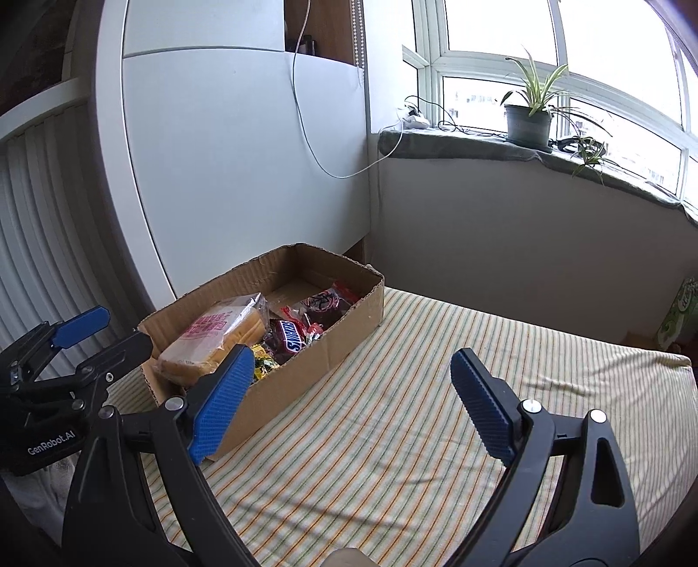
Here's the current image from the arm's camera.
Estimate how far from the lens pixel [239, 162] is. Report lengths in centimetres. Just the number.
38.0
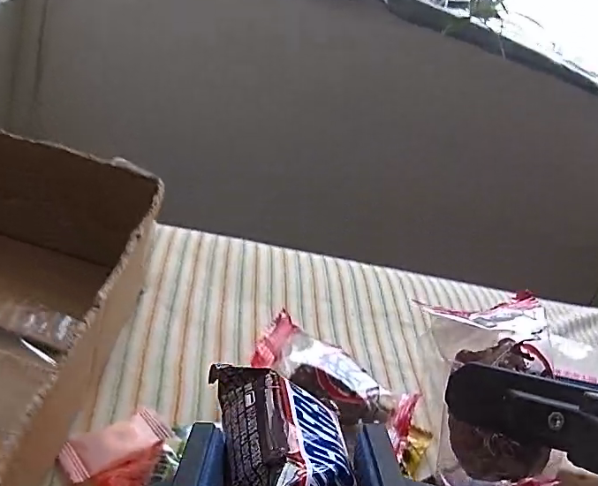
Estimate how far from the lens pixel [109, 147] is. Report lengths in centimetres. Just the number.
68.5
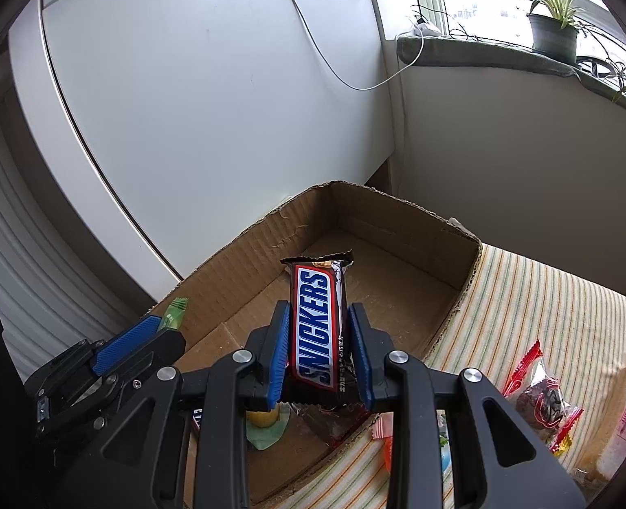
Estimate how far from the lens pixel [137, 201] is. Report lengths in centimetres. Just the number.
20.2
